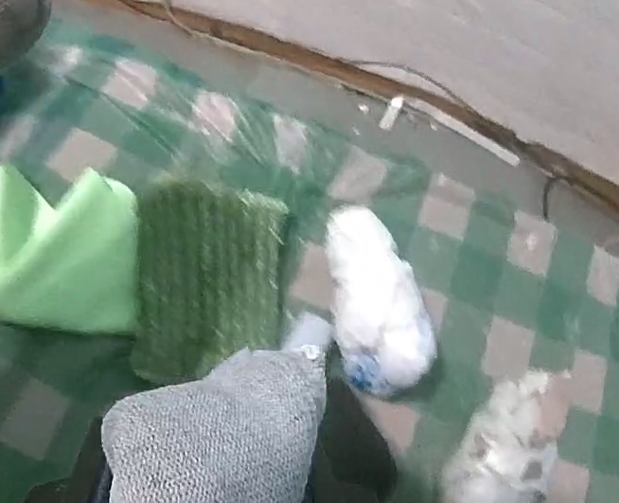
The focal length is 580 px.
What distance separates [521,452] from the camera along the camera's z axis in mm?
253

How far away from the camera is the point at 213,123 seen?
0.34 metres

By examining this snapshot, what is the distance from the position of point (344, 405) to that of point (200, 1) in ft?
2.77

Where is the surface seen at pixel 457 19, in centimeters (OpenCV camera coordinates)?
(22.4, -33.3, 78.5)

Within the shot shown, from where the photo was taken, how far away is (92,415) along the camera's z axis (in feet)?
0.83

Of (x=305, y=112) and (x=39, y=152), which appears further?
(x=305, y=112)

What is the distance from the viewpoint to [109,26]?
0.94 meters

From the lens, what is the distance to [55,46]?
1.155 ft

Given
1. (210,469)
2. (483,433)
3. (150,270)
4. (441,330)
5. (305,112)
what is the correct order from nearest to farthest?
(210,469) → (483,433) → (150,270) → (441,330) → (305,112)

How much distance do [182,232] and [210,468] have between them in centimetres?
22.3

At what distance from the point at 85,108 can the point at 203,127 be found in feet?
0.24

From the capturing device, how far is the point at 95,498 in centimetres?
7.9

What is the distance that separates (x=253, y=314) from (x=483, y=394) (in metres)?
0.14

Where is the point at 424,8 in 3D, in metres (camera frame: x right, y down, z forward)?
(0.178, -0.352, 0.792)

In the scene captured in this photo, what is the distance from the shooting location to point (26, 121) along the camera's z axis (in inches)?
12.55

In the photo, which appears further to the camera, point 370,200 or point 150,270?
point 370,200

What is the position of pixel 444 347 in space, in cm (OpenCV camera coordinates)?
(7.6, 5.2, 31.7)

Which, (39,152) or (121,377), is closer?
(121,377)

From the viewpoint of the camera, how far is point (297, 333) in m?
0.28

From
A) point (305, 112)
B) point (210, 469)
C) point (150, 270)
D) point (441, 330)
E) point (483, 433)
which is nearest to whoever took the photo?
point (210, 469)

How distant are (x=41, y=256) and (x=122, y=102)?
119 millimetres

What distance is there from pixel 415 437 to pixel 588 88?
699 mm

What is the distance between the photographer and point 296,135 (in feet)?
1.13
